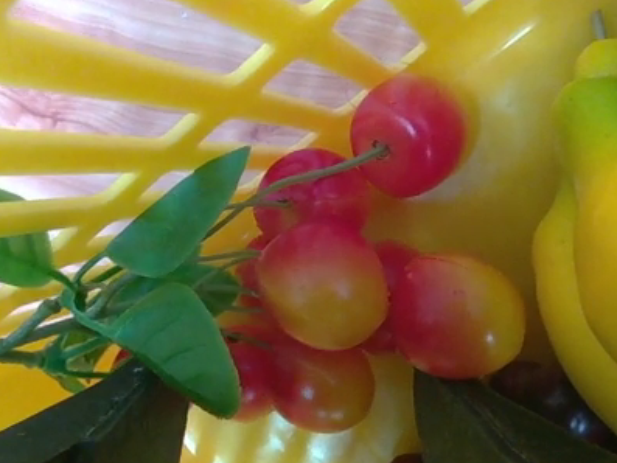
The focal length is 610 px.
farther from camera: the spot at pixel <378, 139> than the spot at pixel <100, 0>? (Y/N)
N
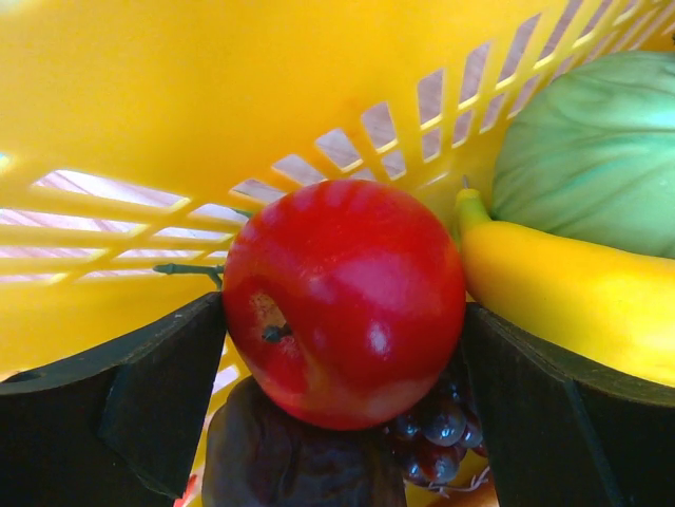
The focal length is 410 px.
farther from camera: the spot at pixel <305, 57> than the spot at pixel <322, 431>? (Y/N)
N
